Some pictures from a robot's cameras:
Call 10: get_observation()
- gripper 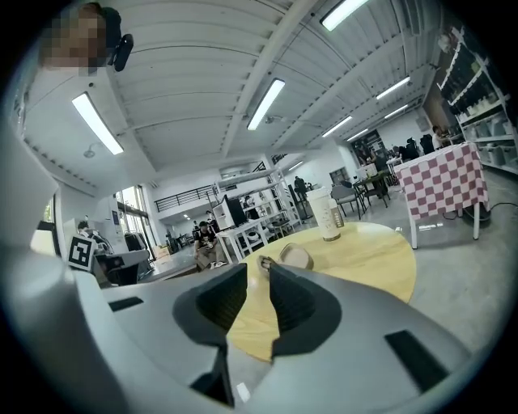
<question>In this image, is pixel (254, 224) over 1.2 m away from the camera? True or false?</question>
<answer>True.</answer>
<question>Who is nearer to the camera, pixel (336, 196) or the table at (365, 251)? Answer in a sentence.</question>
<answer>The table at (365, 251) is nearer.</answer>
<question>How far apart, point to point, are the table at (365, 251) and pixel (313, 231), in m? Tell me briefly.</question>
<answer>Best guess: 0.3 m.</answer>
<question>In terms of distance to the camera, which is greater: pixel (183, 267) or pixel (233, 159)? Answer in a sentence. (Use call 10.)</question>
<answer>The more distant is pixel (233, 159).</answer>
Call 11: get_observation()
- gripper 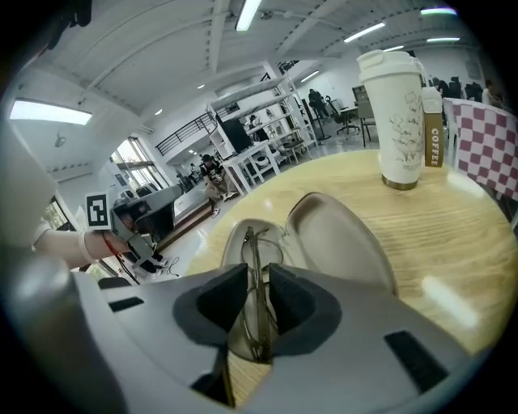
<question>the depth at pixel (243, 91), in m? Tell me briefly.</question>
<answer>1.9 m.</answer>
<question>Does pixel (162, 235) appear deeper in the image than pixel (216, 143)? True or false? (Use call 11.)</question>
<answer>False.</answer>
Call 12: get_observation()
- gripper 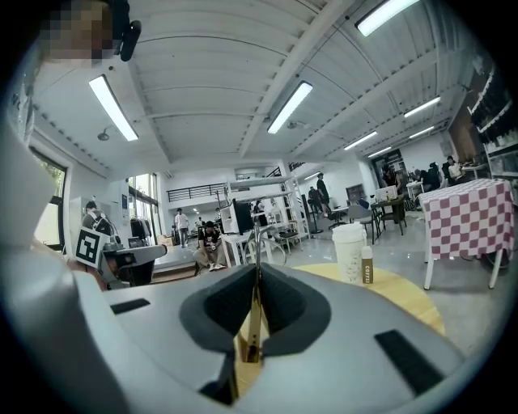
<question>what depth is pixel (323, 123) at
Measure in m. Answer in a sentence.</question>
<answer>I'd say 2.6 m.</answer>
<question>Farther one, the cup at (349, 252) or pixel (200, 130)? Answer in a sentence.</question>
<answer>Pixel (200, 130) is further.</answer>
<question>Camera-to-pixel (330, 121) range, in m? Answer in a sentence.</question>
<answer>I'd estimate 2.5 m.</answer>
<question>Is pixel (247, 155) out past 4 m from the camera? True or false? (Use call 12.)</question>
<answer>False.</answer>
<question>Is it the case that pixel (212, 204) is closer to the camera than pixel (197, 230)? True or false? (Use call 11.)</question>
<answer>False.</answer>
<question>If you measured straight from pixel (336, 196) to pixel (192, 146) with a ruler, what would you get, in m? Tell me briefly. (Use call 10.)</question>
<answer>~3.4 m</answer>
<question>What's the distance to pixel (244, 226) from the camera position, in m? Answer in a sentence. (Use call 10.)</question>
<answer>That's 1.7 m.</answer>
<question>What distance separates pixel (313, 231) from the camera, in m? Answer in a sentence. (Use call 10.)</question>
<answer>It's 0.6 m away.</answer>
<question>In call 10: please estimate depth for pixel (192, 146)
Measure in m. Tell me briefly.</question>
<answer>2.6 m.</answer>
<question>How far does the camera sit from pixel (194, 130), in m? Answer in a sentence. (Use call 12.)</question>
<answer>The camera is 2.1 m from pixel (194, 130).</answer>
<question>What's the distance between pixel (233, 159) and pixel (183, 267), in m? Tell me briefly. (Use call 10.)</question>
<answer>~3.3 m</answer>
